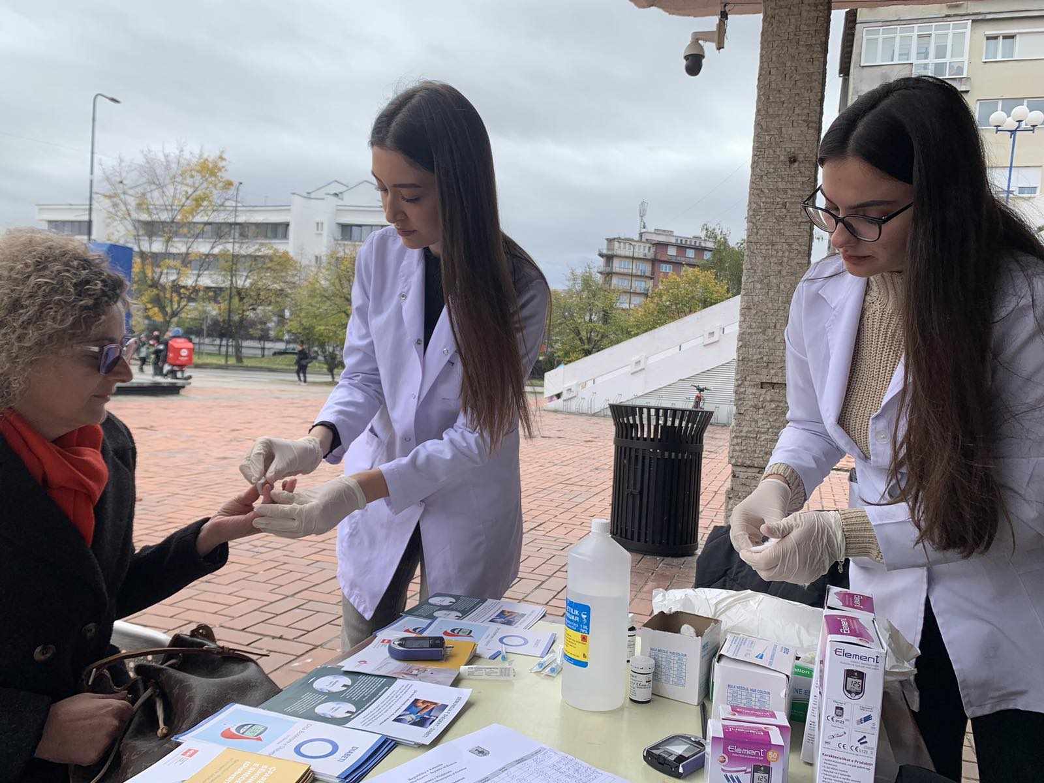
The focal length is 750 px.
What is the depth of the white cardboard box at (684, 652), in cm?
143.8
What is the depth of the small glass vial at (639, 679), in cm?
141.0
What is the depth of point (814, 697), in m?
1.22
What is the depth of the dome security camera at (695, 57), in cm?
653.9
